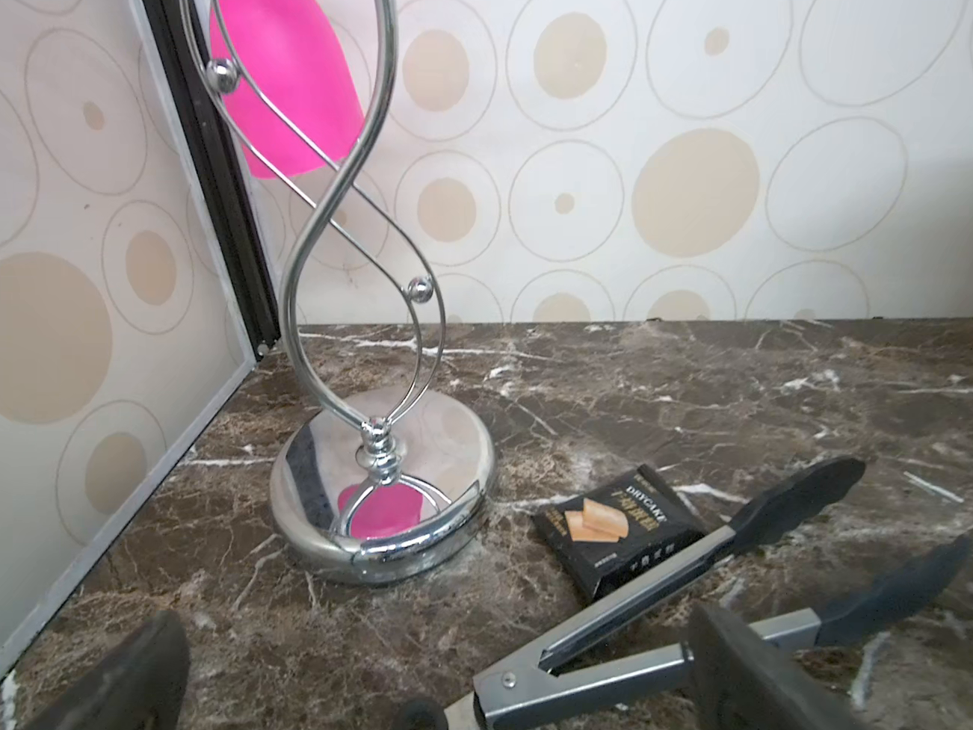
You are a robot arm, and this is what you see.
Input: Which horizontal way, in image terms, does the little black snack packet located at (619, 526) need to be moved to align with the gripper? Answer in JSON.
Output: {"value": "left"}
Input: State whether the gripper appears to the left or right of the pink cup located at (270, 60) in the photo. Answer in JSON.
Output: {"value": "right"}
Input: If the goal is to widen the gap to the pink cup located at (270, 60), should the gripper travel up or down in the image? Answer in JSON.
Output: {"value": "down"}
Input: Does pushing the gripper 20 centimeters ahead make its fingertips overshoot the little black snack packet located at (619, 526)? Answer in JSON.
Output: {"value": true}
Input: The little black snack packet located at (619, 526) remains still. In the picture, must the pink cup located at (270, 60) travel down or up to get to it? Answer in JSON.
Output: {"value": "down"}
